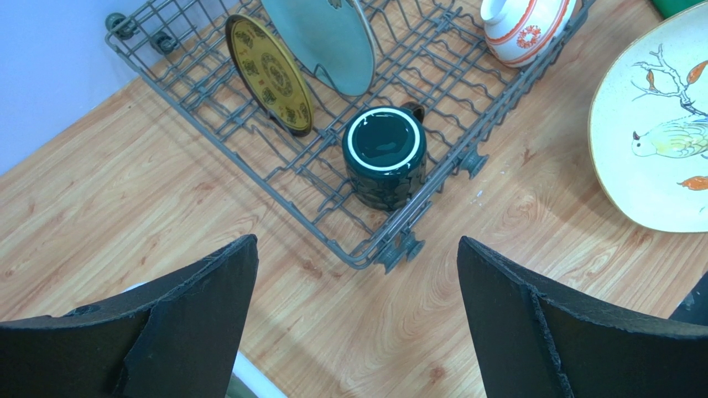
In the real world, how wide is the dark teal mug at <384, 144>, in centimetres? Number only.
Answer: 7.8
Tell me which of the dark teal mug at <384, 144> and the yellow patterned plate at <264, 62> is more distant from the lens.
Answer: yellow patterned plate
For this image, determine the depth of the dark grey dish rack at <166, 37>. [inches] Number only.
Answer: 20.5
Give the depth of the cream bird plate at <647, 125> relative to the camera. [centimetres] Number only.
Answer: 33.4
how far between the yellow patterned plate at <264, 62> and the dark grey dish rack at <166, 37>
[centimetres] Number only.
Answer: 20.8
